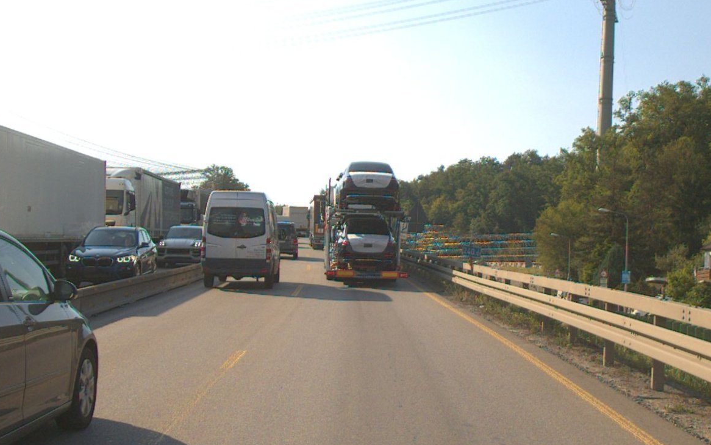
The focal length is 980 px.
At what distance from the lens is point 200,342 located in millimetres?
13974

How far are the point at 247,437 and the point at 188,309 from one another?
495 inches

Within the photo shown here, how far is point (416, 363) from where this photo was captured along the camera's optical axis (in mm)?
11777

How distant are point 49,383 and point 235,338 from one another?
25.2ft

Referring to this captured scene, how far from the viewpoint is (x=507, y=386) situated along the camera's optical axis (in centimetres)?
1000

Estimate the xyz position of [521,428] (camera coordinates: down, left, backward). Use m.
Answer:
(1.56, -1.32, -7.81)

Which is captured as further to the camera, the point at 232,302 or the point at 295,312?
the point at 232,302

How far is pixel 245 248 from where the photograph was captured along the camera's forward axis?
26.6 metres

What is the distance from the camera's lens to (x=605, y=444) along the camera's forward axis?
23.7 ft

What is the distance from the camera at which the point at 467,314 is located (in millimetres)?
19464

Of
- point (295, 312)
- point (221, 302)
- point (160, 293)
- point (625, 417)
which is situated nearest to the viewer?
point (625, 417)

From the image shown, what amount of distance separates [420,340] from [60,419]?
25.7ft

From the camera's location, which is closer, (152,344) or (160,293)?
(152,344)

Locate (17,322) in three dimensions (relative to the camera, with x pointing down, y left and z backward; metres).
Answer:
(0.60, 2.11, -6.22)

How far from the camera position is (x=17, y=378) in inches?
241

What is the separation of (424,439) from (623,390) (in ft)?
10.7

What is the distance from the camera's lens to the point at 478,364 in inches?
459

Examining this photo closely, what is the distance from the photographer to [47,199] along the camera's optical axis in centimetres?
2967

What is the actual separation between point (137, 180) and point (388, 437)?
37.0 metres

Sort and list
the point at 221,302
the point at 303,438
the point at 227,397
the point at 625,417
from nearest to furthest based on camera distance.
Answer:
the point at 303,438
the point at 625,417
the point at 227,397
the point at 221,302

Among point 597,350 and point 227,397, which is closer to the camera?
point 227,397

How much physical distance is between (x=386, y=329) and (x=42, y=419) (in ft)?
31.7

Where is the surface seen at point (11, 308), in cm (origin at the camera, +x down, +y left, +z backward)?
(52, 219, -635)
